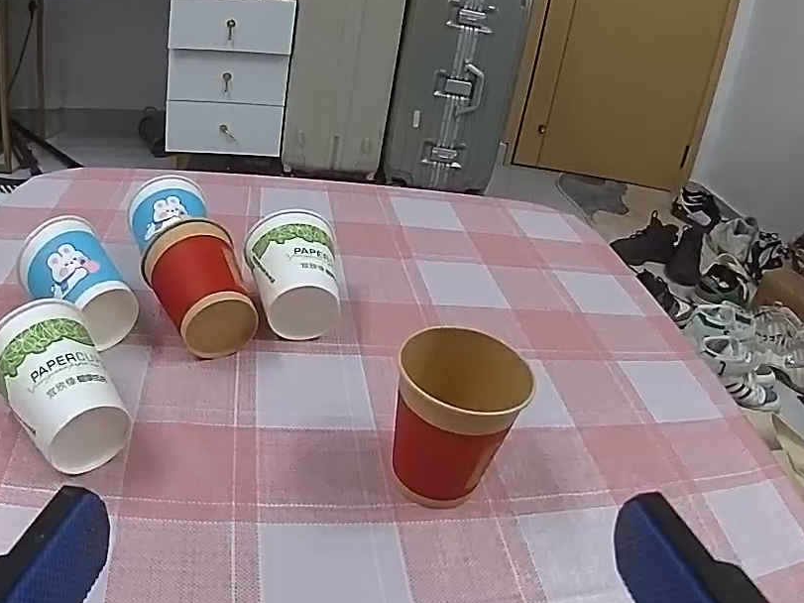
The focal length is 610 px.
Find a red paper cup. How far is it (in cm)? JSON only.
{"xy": [467, 385], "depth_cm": 35.1}
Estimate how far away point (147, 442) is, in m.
0.348
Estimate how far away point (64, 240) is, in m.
0.401
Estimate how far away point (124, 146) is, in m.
1.977
